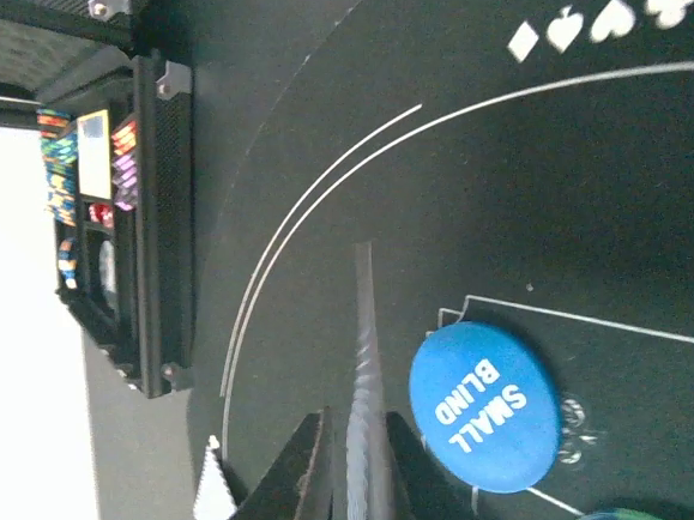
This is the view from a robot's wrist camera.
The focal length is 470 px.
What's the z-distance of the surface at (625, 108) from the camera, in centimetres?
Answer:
Looks like 10.4 cm.
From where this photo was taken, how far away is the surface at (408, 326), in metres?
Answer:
Around 0.157 m.
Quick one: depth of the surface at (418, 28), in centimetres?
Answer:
About 14.6 cm.
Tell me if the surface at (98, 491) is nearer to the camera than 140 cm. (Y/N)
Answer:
Y
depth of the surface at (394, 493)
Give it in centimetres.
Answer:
It's roughly 6.2 cm from the lens.
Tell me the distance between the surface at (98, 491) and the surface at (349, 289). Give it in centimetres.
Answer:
~60.4 cm
